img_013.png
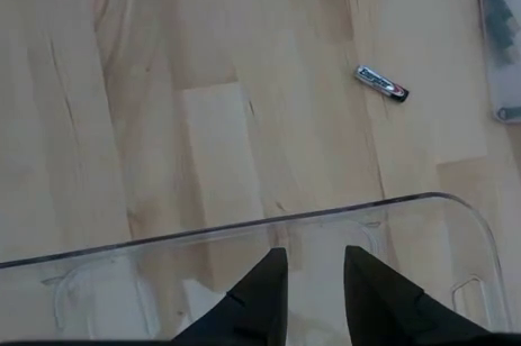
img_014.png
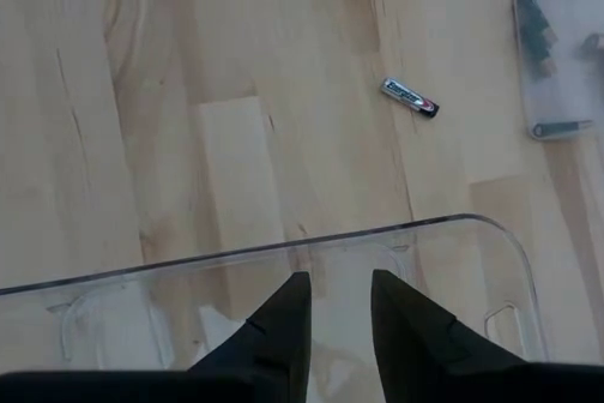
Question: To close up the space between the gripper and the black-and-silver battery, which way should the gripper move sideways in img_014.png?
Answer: right

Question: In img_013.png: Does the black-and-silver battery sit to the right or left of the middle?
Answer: right

